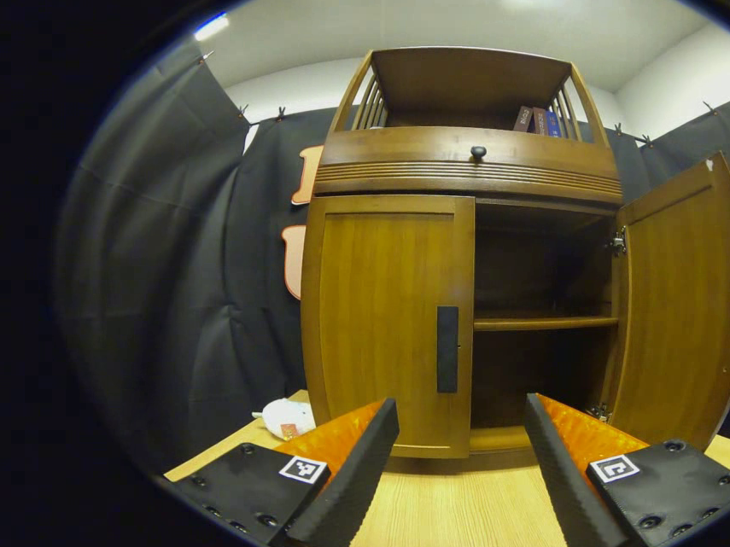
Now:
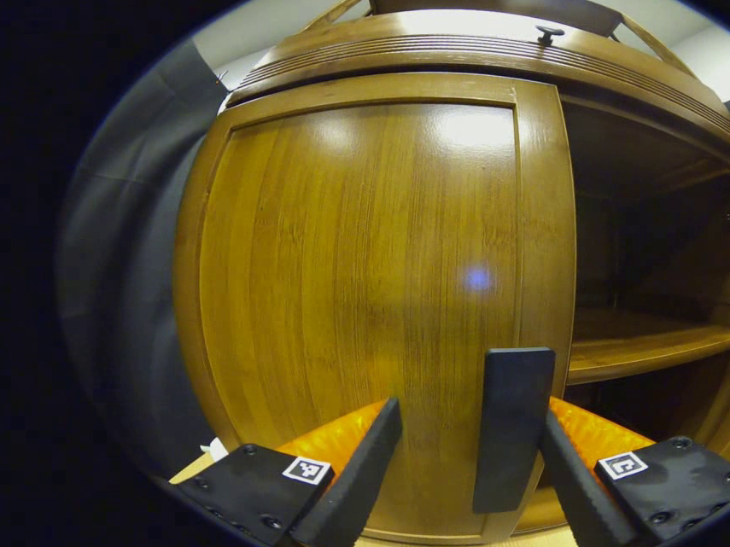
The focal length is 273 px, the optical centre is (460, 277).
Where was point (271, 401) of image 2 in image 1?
[350, 339]
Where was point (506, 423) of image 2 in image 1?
[445, 335]
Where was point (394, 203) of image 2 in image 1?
[407, 260]
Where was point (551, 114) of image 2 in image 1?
[469, 217]
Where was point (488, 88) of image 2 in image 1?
[441, 204]
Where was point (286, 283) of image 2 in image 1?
[366, 288]
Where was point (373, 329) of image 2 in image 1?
[400, 304]
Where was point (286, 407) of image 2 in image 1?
[358, 341]
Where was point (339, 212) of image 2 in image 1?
[387, 262]
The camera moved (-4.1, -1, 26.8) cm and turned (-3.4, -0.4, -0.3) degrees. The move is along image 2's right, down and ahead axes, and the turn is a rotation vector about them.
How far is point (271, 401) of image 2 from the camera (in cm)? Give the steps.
In image 1: (350, 339)
Lens distortion: too large to triangulate
Estimated depth: about 13.5 cm
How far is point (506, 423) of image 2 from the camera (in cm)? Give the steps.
In image 1: (445, 335)
Lens distortion: too large to triangulate
Estimated depth: about 11.2 cm
